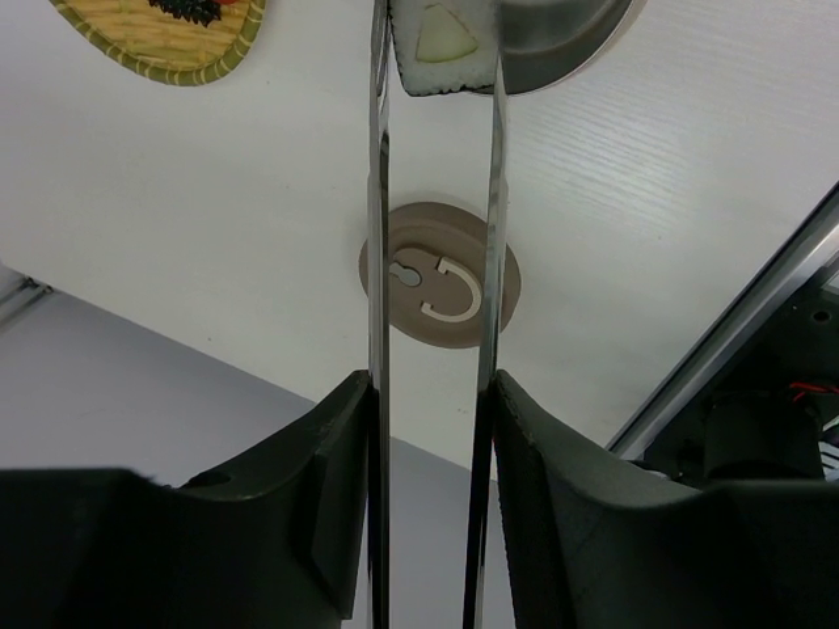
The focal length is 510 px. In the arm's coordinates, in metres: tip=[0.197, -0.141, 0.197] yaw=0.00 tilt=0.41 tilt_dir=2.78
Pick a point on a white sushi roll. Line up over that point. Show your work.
White sushi roll: pixel (443, 38)
Where the gripper would land: (560, 137)
Offset right in the picture ≈ -0.021 m
Offset up in the picture ≈ 0.075 m
Picture right, in the arm's axes = (cos(yaw), sin(yaw)) = (cos(0.00), sin(0.00)) = (1.000, 0.000)
Picture up, in the arm's axes = (-sin(yaw), cos(yaw)) = (0.000, 1.000)
Move = offset right × picture right + offset up × picture up = -0.021 × (1.000, 0.000) + 0.075 × (0.000, 1.000) = (-0.021, 0.075) m
Goal = tip + move = (0.197, -0.141) + (-0.021, 0.075) = (0.176, -0.066) m
Distance to move = √((-0.021)² + 0.075²) = 0.078 m
Lined up before the move (within 0.02 m)? 0.078 ≥ 0.02, so no
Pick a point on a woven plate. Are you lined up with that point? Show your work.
Woven plate: pixel (173, 51)
Where the gripper would land: (560, 137)
Offset right in the picture ≈ -0.235 m
Offset up in the picture ≈ 0.030 m
Picture right, in the arm's axes = (cos(yaw), sin(yaw)) = (cos(0.00), sin(0.00)) = (1.000, 0.000)
Picture up, in the arm's axes = (-sin(yaw), cos(yaw)) = (0.000, 1.000)
Move = offset right × picture right + offset up × picture up = -0.235 × (1.000, 0.000) + 0.030 × (0.000, 1.000) = (-0.235, 0.030) m
Goal = tip + move = (0.197, -0.141) + (-0.235, 0.030) = (-0.038, -0.111) m
Distance to move = √((-0.235)² + 0.030²) = 0.237 m
Lined up (within 0.02 m)? 0.237 ≥ 0.02, so no
